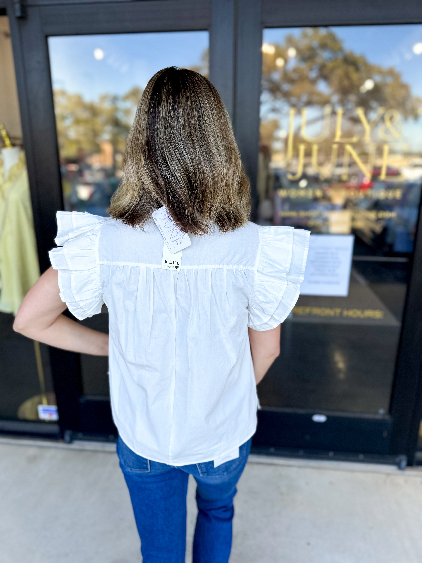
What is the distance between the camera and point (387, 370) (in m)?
2.15

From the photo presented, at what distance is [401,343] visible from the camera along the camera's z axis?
2018 millimetres

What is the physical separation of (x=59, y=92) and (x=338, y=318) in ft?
7.04

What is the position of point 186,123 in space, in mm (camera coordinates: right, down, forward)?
(-53, -340, 853)

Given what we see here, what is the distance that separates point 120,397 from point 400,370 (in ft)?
5.07

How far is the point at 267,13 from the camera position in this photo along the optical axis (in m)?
1.68

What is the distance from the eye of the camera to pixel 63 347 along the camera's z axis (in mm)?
1254

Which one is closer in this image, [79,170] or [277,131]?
[277,131]

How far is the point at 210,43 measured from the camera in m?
1.72

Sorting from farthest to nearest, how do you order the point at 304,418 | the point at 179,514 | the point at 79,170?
the point at 79,170 > the point at 304,418 > the point at 179,514

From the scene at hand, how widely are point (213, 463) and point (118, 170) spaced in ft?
13.6

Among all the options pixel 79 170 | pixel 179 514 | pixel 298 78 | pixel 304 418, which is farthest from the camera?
pixel 79 170

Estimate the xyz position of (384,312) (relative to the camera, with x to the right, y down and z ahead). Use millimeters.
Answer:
(912, 161, 2084)

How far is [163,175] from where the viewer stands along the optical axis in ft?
2.87

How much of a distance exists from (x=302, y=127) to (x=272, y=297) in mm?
1210

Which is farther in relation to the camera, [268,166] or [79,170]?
[79,170]

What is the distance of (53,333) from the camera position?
3.97ft

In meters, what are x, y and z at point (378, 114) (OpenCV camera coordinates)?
(0.77, -0.77, 1.84)

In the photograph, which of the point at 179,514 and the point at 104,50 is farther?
the point at 104,50

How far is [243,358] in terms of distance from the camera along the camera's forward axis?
109 cm

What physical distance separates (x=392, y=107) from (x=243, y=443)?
1613 mm

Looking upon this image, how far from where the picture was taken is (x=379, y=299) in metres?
2.06

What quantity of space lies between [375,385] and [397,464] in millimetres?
425
